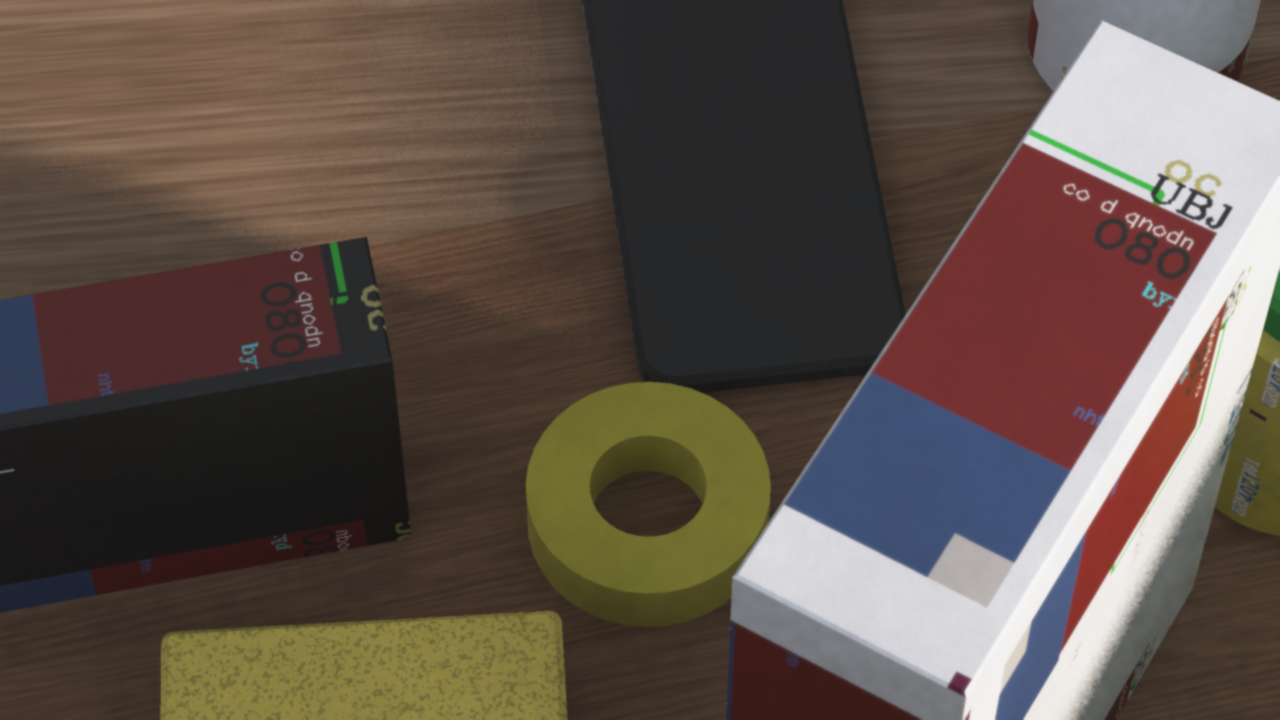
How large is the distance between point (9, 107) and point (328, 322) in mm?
198

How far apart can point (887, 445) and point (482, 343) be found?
291mm

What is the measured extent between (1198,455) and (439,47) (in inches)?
12.29

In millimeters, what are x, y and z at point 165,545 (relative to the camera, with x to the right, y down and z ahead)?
(-128, 50, 976)

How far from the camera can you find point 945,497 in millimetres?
755

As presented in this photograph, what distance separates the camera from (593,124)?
42.41 inches

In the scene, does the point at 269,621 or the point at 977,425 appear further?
the point at 269,621

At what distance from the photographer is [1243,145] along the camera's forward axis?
0.803 m

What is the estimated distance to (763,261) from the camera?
40.95 inches

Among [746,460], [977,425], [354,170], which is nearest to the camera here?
[977,425]

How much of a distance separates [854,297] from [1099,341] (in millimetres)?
261

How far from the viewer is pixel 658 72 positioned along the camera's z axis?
1.076 m

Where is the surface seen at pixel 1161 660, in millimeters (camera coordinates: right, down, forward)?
(141, 81, 981)

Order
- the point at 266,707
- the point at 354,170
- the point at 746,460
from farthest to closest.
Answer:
1. the point at 354,170
2. the point at 746,460
3. the point at 266,707

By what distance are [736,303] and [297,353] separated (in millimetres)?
159

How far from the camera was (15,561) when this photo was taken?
96.6 cm

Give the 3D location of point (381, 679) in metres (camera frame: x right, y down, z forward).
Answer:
(-0.067, 0.083, 0.935)

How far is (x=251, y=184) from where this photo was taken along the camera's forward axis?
3.495 ft

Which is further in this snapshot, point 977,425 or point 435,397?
point 435,397

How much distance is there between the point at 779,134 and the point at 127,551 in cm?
23.2

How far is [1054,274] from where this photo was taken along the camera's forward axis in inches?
30.91

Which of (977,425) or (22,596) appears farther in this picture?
(22,596)

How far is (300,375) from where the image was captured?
92.0cm
